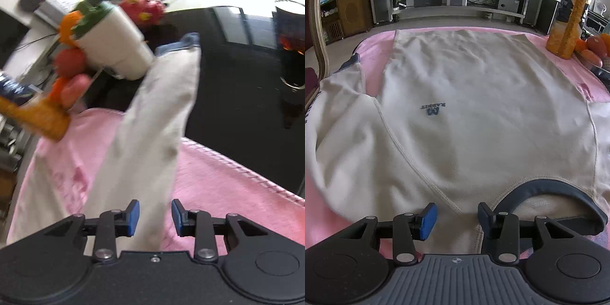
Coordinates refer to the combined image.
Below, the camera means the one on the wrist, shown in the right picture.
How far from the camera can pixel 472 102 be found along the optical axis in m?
0.235

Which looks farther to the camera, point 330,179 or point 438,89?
point 438,89

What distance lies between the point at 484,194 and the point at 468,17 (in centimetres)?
234.2

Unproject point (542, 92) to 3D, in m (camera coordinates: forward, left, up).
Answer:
(0.265, -0.147, 0.106)

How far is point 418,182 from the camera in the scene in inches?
6.60

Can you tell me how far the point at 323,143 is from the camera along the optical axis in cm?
16.4

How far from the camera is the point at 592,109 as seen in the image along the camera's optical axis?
262mm

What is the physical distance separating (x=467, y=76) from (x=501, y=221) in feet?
0.795

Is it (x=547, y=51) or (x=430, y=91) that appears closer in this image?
(x=430, y=91)

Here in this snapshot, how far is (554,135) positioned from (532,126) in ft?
0.110

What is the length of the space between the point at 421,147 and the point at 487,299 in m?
0.169

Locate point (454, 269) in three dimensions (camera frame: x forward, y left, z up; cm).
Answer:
(5.1, 0.1, -4.1)

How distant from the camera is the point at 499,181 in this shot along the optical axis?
6.80 inches

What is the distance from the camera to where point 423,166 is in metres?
0.178

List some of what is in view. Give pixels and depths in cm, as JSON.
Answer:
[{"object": "shirt", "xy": [479, 113], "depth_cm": 22.4}]

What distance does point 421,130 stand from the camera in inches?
7.99

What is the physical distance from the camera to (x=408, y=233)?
0.075 m

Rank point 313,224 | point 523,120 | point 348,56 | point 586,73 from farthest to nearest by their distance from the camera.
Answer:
point 348,56, point 586,73, point 523,120, point 313,224
